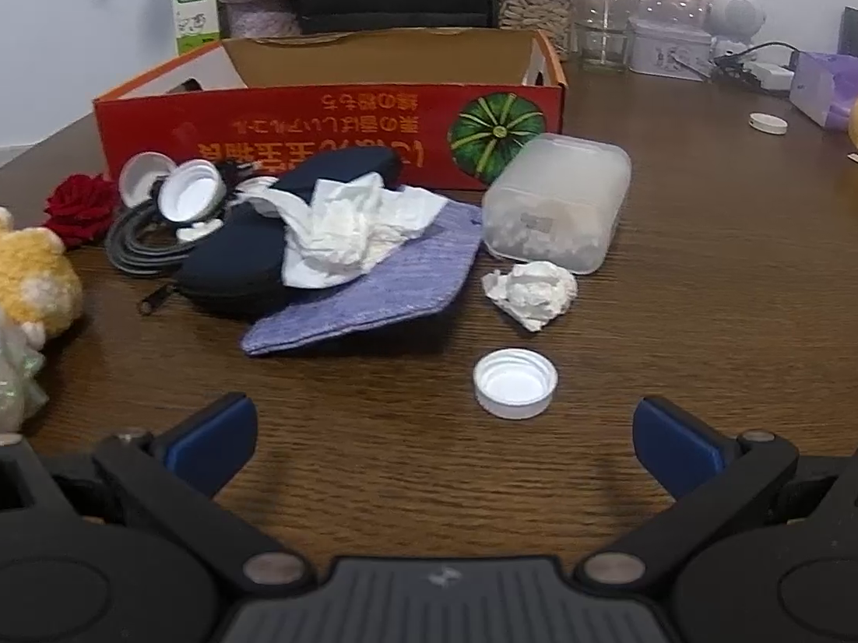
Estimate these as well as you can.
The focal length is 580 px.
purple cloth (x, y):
385,292
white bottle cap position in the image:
515,383
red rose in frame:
Yes.
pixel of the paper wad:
532,293
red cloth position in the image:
Not in frame.
